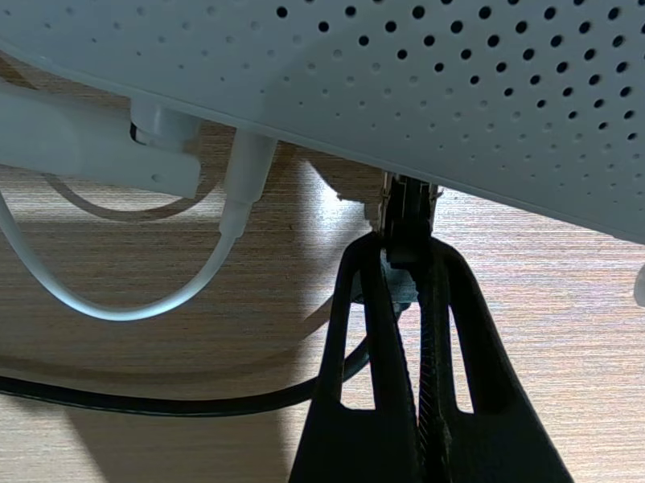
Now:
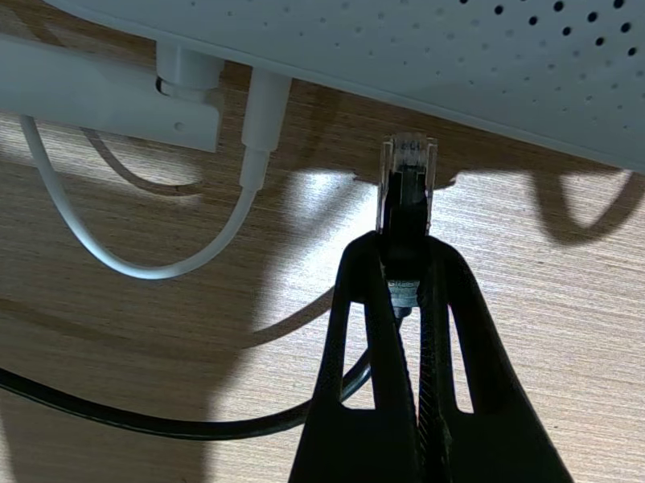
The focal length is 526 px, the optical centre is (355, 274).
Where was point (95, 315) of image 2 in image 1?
[217, 356]
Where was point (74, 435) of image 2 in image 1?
[205, 466]
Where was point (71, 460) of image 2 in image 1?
out of view
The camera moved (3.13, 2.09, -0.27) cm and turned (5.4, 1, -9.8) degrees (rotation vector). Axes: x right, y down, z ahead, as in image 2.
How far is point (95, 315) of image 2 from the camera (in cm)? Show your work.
Same point in image 1: (217, 356)
Lens distortion: small
Corrected for the turn = (217, 356) rotated by (-5.4, -1, 9.8) degrees = (188, 382)
Parallax in x = 188 - 95 = 93 px
Pixels from centre = 188 - 355 = -167 px
Depth = (focal length · move right - pixels from centre · move ahead) / parallax = (526 · 3.13 - (-167) · (-0.27)) / 93 = (1646.38 - 45.09) / 93 = 1601.29 / 93 = 17.2 cm
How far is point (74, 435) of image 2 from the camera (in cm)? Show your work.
Same point in image 1: (205, 466)
Lens distortion: small
Corrected for the turn = (205, 466) rotated by (-5.4, -1, 9.8) degrees = (153, 494)
Parallax in x = 153 - 74 = 79 px
Pixels from centre = 153 - 355 = -202 px
Depth = (focal length · move right - pixels from centre · move ahead) / parallax = (526 · 3.13 - (-202) · (-0.27)) / 79 = (1646.38 - 54.54) / 79 = 1591.84 / 79 = 20.1 cm
